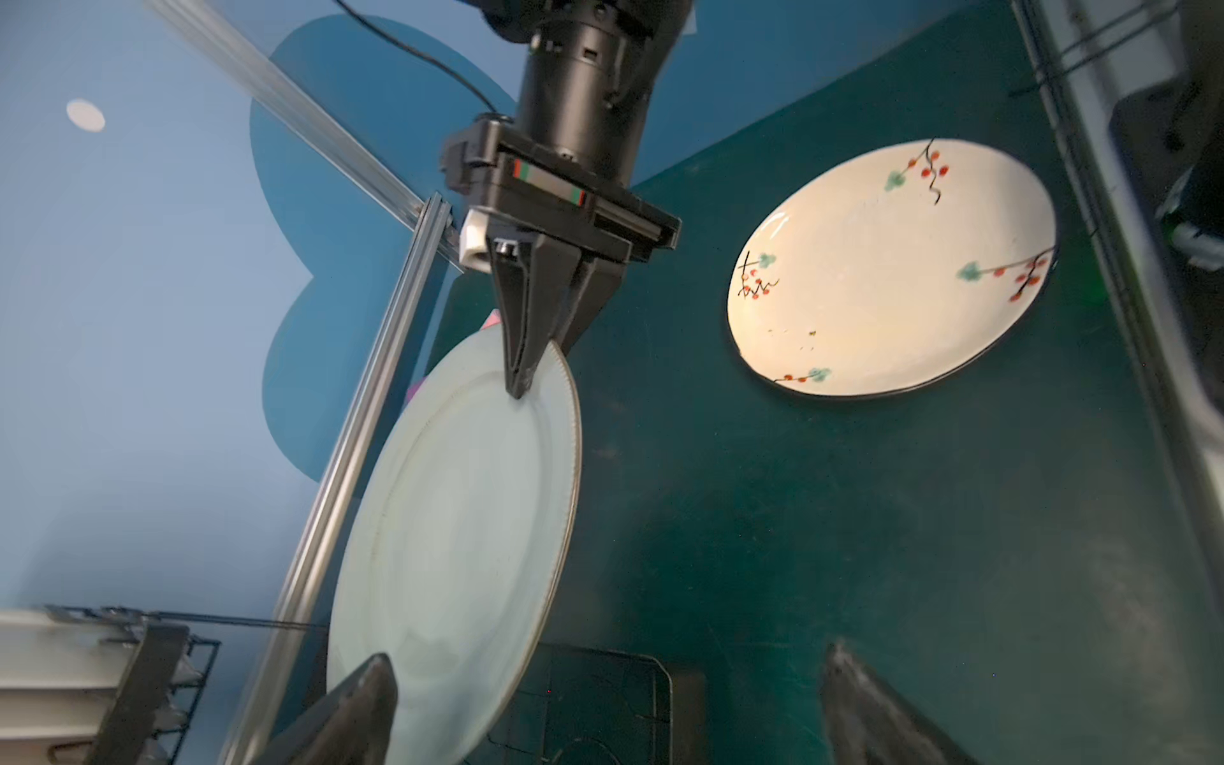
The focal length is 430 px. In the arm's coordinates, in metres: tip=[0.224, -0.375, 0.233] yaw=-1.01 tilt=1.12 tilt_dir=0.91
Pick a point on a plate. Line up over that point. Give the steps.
Plate: at (894, 266)
Going straight down, the gripper lands at: (818, 687)
Error right in the image: about 0.118 m
Error up in the image: about 0.248 m
Image right, in the arm's axes = (cos(yaw), sin(yaw)) = (cos(-1.01), sin(-1.01)) = (0.532, -0.847)
Image up, in the arm's axes = (-sin(yaw), cos(yaw)) = (0.847, 0.532)
Move = error right * image right + error up * image up = 0.118 * (0.532, -0.847) + 0.248 * (0.847, 0.532) = (0.273, 0.032) m
Goal = tip + move = (0.224, -0.375) + (0.273, 0.032) = (0.497, -0.343) m
Length of the move = sqrt(0.273^2 + 0.032^2) = 0.275 m
Lined up before moving (within 0.02 m)? 0.275 >= 0.02, so no
